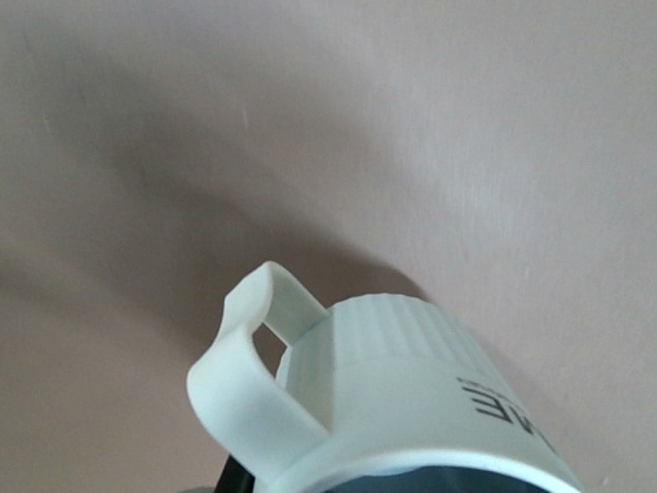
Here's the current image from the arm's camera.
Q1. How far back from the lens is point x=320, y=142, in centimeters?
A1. About 20.6cm from the camera.

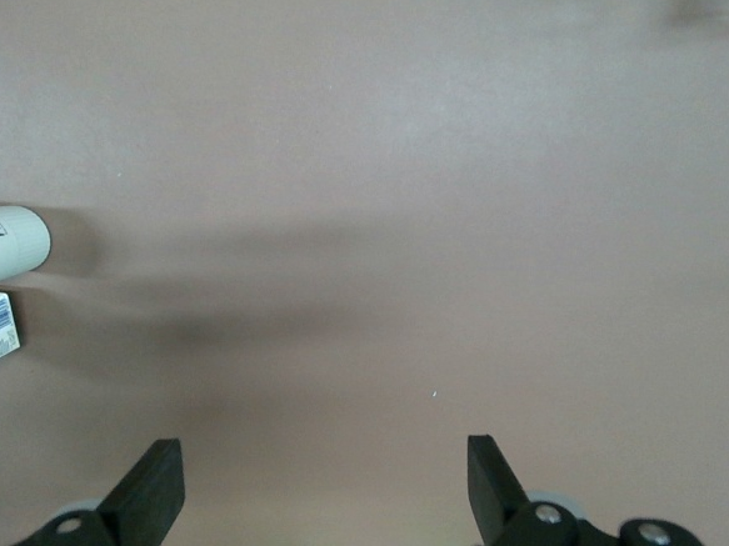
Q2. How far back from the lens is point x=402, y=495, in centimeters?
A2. About 61.5cm from the camera.

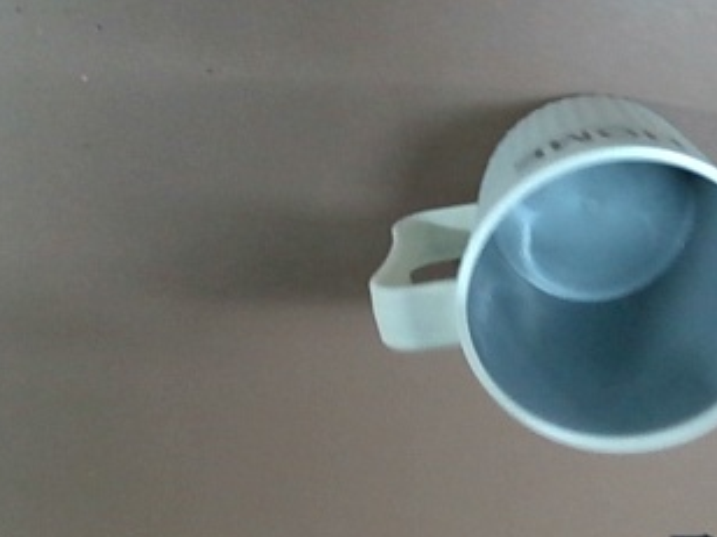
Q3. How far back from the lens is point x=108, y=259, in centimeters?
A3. About 34.7cm from the camera.

